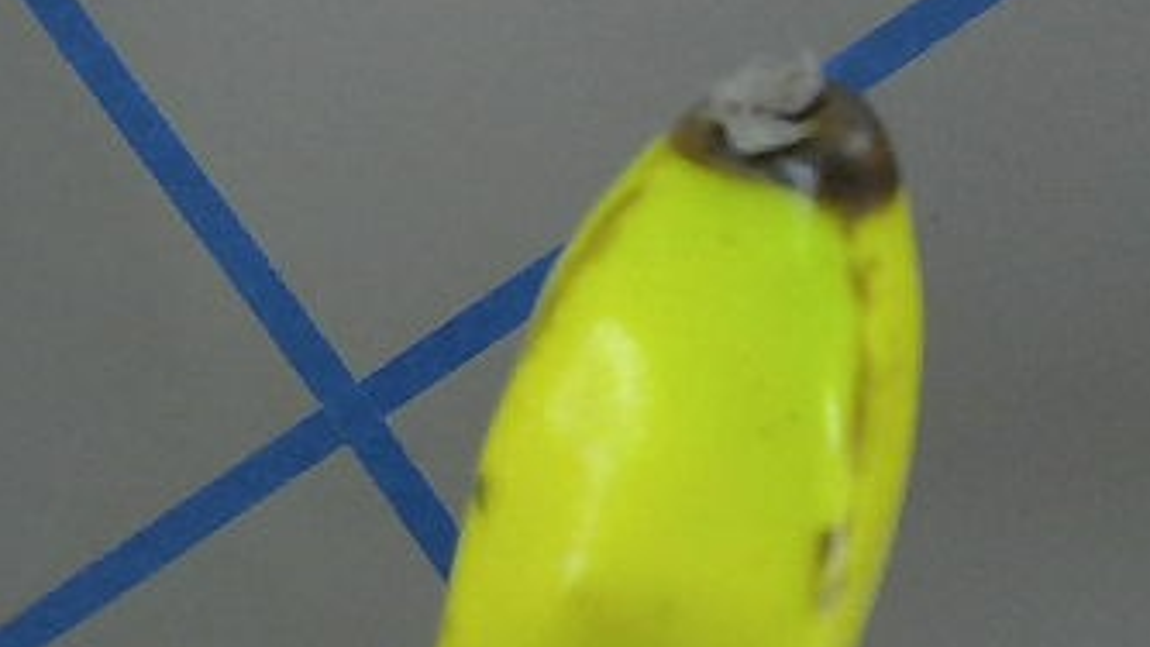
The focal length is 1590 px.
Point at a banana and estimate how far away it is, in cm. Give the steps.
Pixel: (683, 517)
Opposite edges: (471, 513), (869, 608)
Apparent span = √((869 − 471)² + (608 − 513)²) = 409 px
Physical span ≈ 3.3 cm
Depth = focal length × physical span ÷ apparent span = 1590 × 3.3 ÷ 409 = 12.8 cm
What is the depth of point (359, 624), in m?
0.36
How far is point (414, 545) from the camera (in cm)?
36.2
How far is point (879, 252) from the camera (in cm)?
13.1
